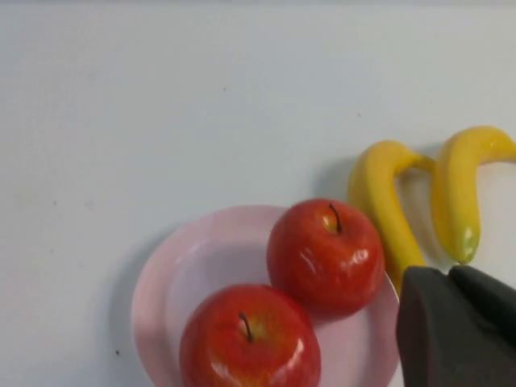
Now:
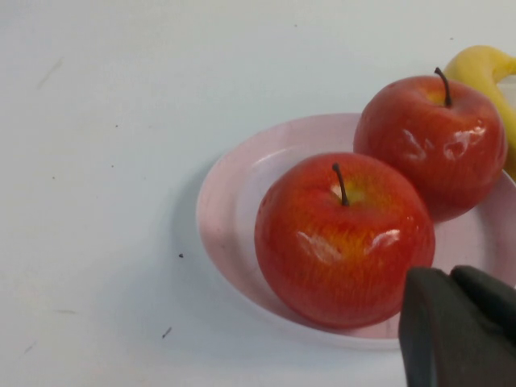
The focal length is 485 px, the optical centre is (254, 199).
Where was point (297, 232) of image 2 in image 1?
[211, 371]
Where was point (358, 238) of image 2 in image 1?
[258, 379]
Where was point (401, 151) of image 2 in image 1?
[300, 274]
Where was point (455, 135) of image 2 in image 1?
[341, 265]
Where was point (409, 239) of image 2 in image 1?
[297, 374]
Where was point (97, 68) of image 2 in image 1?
[34, 134]
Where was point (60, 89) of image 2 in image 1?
out of view
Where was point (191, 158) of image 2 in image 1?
[126, 243]
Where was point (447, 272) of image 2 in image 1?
[338, 365]
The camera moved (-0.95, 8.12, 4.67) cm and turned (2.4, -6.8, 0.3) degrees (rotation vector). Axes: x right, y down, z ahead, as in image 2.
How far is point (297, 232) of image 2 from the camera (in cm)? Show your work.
In image 1: (211, 371)
Lens distortion: small
With the camera's turn undone = (211, 371) rotated by (-2.4, 6.8, -0.3) degrees = (269, 394)
Disparity in y = 394 − 232 = 162 px
Pixels from centre = 394 − 199 = 195 px
Depth = (focal length × move down − pixels from centre × move ahead) ÷ disparity = (485 × 8.12 − 195 × 4.67) ÷ 162 = (3938.2 − 910.65) ÷ 162 = 3027.55 ÷ 162 = 18.7 cm
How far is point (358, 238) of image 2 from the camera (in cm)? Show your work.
In image 1: (258, 379)
Lens distortion: small
With the camera's turn undone = (258, 379) rotated by (-2.4, 6.8, -0.3) degrees = (317, 404)
Disparity in y = 404 − 238 = 166 px
Pixels from centre = 404 − 199 = 205 px
Depth = (focal length × move down − pixels from centre × move ahead) ÷ disparity = (485 × 8.12 − 205 × 4.67) ÷ 166 = (3938.2 − 957.35) ÷ 166 = 2980.85 ÷ 166 = 18.0 cm
